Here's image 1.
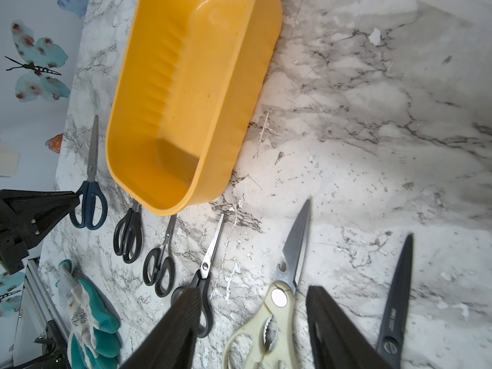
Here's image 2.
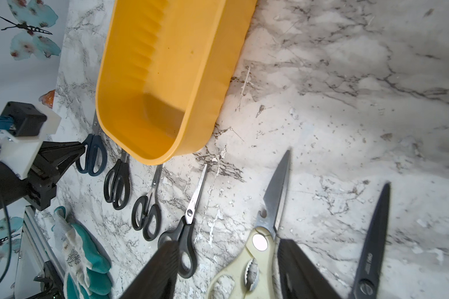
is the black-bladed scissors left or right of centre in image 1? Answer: left
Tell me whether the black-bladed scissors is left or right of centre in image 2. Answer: right
